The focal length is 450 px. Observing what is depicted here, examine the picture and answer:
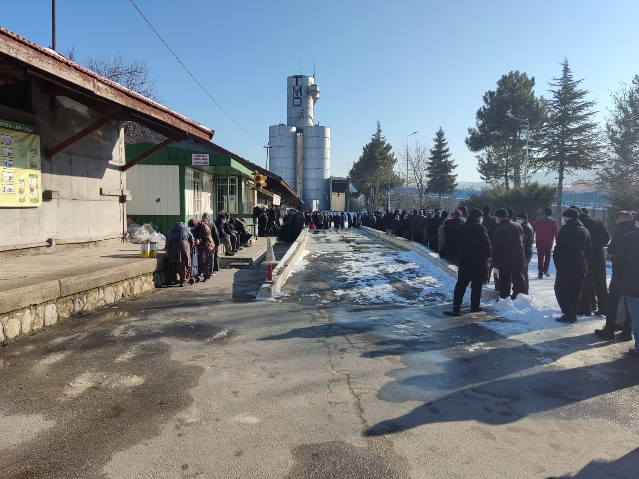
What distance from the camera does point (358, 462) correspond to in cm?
311

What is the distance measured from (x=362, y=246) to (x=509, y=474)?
17818 millimetres

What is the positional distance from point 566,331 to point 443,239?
7212 millimetres

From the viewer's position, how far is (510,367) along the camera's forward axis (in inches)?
201

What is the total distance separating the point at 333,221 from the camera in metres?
42.7

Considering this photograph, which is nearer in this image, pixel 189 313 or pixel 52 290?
pixel 52 290

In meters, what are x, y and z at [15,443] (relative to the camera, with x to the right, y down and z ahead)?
(-2.26, 1.51, 3.31)

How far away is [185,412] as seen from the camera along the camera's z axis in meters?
3.87

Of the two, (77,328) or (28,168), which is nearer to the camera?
(77,328)

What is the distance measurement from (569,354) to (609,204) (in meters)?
26.2

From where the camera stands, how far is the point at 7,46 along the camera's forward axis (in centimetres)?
631

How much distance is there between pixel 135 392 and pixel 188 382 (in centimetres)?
51

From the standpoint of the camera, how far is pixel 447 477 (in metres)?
2.98

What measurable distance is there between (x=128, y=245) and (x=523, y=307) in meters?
10.3

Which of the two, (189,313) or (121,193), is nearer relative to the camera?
(189,313)

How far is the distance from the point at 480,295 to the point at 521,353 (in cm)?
232

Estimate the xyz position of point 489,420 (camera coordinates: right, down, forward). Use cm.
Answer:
(143, 153, 379)

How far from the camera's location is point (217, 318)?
722cm

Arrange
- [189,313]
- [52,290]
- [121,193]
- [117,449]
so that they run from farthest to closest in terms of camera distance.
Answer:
1. [121,193]
2. [189,313]
3. [52,290]
4. [117,449]

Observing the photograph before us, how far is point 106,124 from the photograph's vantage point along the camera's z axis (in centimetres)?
1197

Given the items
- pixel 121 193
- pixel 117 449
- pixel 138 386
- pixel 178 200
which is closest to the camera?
pixel 117 449

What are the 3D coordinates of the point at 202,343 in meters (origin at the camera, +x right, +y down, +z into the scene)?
(-1.53, 1.36, 5.89)

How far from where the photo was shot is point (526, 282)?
8671 millimetres
